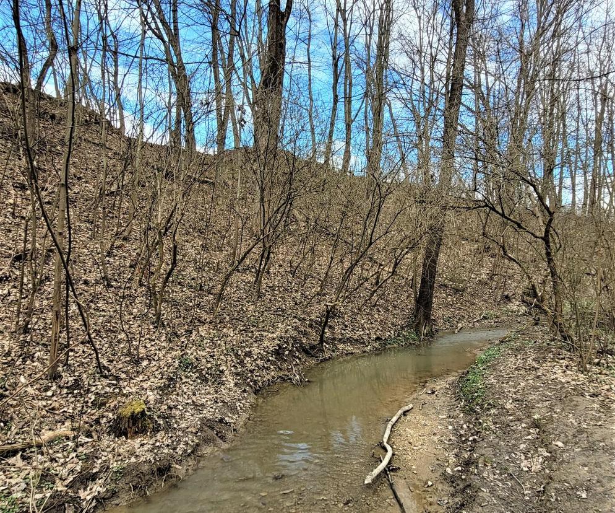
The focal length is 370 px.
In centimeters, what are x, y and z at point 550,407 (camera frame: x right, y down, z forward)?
(342, 213, 514)

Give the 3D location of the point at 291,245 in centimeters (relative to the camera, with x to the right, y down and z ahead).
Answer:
(-59, -40, 1366)

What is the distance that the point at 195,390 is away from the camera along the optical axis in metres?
6.18

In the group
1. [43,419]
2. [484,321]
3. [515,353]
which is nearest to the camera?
[43,419]

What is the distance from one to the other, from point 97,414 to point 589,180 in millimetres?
11473

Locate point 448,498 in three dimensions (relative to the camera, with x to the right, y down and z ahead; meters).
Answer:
(1.62, 2.79, 4.21)

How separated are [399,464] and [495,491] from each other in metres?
1.22

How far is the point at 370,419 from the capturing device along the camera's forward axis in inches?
249

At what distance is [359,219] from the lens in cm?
1325

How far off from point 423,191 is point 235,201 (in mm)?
6023

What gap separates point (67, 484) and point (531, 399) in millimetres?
6206

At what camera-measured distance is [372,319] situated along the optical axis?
11.5 m

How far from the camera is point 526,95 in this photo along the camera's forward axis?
7.57 metres

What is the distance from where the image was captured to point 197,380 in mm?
6398

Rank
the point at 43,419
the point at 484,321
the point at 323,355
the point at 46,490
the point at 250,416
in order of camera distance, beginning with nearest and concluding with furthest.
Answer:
1. the point at 46,490
2. the point at 43,419
3. the point at 250,416
4. the point at 323,355
5. the point at 484,321

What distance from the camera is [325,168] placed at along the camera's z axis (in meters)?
11.2

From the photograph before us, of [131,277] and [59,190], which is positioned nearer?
[59,190]

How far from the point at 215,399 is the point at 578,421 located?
528 cm

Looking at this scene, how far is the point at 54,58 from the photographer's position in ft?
17.4

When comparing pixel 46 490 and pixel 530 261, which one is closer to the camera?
pixel 46 490

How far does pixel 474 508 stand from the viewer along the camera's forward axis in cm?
394

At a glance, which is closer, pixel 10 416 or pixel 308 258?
pixel 10 416

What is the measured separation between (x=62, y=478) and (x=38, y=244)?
5.68 metres
